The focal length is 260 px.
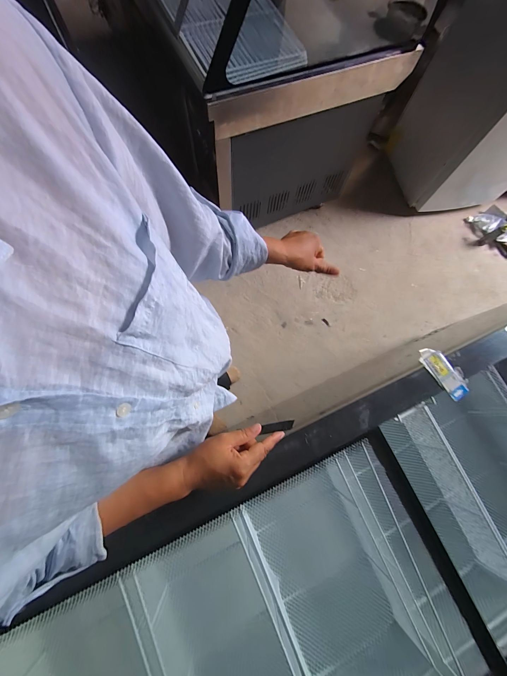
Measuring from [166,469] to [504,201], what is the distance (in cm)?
241.6

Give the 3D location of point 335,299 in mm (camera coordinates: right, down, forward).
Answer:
(453, -211, 1429)

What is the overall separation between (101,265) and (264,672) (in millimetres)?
1133

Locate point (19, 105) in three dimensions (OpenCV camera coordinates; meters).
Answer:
(-0.114, -0.113, 0.126)

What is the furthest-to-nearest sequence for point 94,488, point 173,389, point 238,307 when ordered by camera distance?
point 238,307, point 173,389, point 94,488

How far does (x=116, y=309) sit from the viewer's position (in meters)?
0.193

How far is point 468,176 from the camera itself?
1507 millimetres

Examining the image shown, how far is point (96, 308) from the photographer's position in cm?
17.9

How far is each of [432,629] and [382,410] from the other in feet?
2.017

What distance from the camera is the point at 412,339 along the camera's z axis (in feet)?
4.339

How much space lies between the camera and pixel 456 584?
0.429m

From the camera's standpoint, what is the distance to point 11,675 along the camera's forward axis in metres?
0.571

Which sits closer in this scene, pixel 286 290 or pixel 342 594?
pixel 342 594

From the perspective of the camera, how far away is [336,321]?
1397 millimetres

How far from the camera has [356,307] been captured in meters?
1.432

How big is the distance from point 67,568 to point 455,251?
205.3 centimetres

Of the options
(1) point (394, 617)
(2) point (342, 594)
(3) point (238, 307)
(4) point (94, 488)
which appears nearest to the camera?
(4) point (94, 488)

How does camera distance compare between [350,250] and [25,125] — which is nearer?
[25,125]

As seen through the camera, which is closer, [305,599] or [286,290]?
[305,599]

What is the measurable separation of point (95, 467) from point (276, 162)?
4.445 feet

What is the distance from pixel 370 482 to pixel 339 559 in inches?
12.95

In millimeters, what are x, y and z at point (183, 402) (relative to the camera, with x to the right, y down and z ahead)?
(-80, 73, 296)

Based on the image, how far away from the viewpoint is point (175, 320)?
24.3 centimetres
